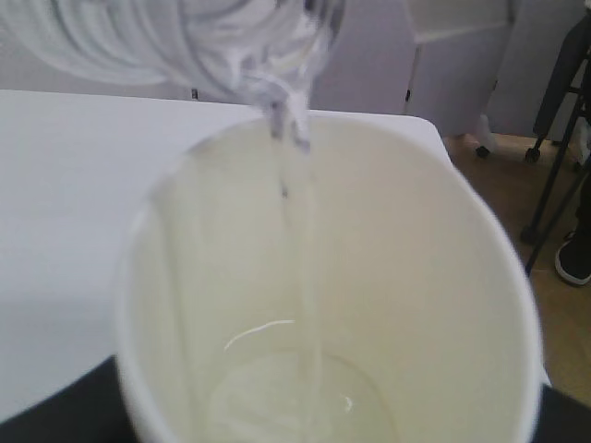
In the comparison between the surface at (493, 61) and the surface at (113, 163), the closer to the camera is the surface at (113, 163).
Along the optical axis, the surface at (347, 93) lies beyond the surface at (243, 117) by 109 cm.
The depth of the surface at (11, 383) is 27 cm.
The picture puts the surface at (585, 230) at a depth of 137 cm.
